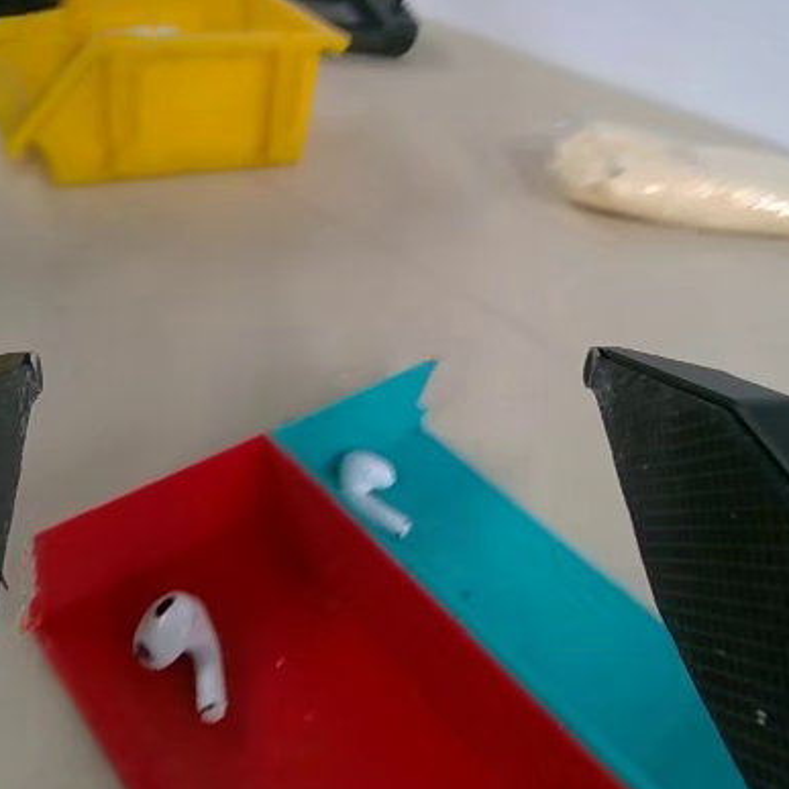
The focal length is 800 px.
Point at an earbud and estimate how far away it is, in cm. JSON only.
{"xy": [176, 628], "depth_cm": 20.1}
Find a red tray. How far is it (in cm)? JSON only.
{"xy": [372, 714], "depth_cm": 20.2}
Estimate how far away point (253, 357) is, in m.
0.322
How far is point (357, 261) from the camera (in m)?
0.400
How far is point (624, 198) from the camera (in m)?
0.465
